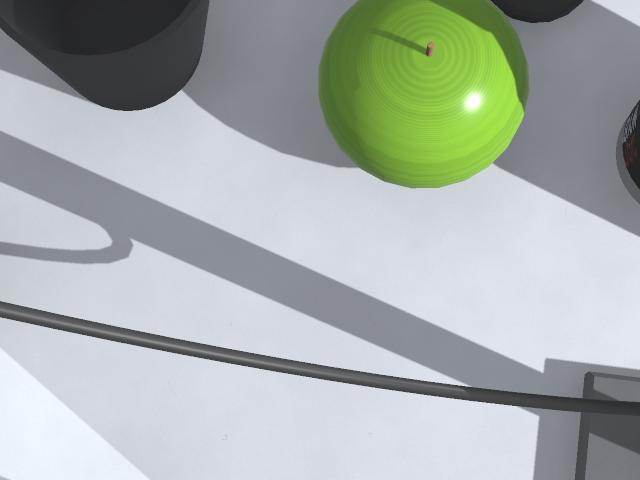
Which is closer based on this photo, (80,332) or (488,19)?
(80,332)

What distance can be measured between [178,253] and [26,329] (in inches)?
2.72

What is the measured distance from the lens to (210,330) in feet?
2.094

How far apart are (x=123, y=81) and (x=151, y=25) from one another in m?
0.078

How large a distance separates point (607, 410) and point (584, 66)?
207mm

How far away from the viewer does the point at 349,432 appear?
24.80 inches

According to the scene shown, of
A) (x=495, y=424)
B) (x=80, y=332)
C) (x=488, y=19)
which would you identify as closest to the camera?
(x=80, y=332)

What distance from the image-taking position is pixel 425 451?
0.628m

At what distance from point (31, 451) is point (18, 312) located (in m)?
0.192

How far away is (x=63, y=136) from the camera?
0.654 m

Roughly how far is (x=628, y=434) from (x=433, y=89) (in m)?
0.158

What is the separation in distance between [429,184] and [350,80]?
53 millimetres

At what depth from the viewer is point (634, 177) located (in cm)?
63.0

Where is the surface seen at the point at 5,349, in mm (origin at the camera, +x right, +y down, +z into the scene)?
(-128, 45, 637)

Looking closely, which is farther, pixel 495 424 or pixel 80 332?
pixel 495 424

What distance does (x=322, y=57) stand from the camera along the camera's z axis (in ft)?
2.007

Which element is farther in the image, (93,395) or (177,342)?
(93,395)

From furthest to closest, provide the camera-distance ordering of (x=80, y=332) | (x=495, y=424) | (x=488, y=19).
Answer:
1. (x=495, y=424)
2. (x=488, y=19)
3. (x=80, y=332)

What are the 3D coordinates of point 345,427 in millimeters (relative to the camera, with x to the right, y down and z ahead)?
(10, 75, 630)

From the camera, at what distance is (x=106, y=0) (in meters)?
0.661

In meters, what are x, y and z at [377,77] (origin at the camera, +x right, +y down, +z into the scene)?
(0.021, -0.060, 0.583)

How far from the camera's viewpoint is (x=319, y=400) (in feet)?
2.075

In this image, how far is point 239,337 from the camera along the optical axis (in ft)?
2.092
